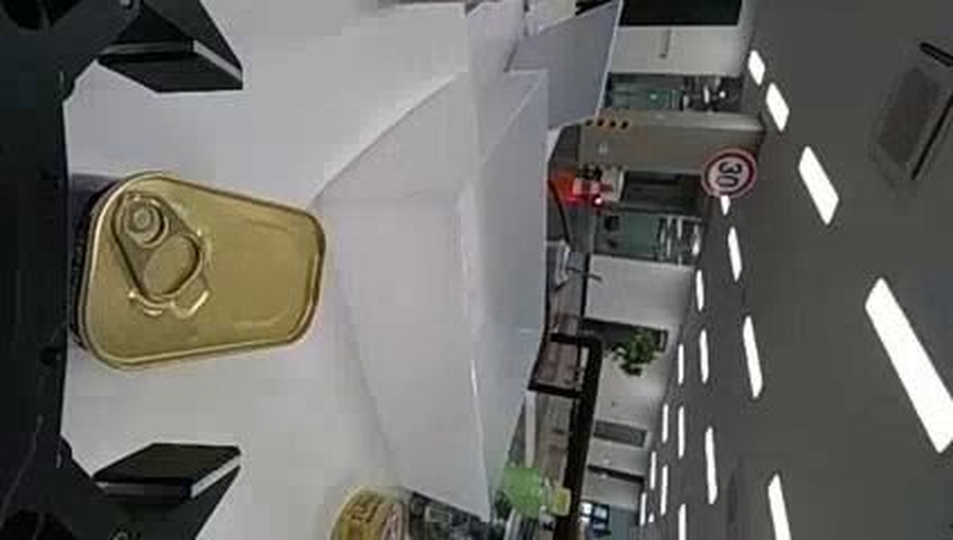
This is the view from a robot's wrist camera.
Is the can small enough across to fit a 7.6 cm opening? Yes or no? yes
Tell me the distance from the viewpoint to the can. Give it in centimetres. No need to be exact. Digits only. 16
